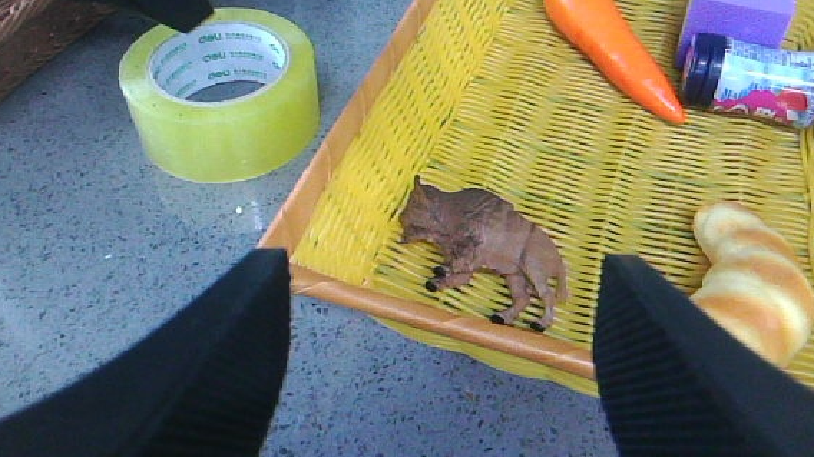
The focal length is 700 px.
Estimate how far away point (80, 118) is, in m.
0.435
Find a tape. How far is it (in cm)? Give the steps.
Pixel: (215, 141)
Edges: (133, 121), (314, 71)
Size in pixels = √((314 − 133)² + (121 − 71)²) = 188 px
Real size ≈ 10.4 cm
Distance = focal length × real size / size in pixels = 700 × 10.4 / 188 = 38.7 cm
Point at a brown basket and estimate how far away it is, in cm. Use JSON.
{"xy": [37, 22], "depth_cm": 44.5}
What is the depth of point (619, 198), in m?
0.404
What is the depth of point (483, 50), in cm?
49.1
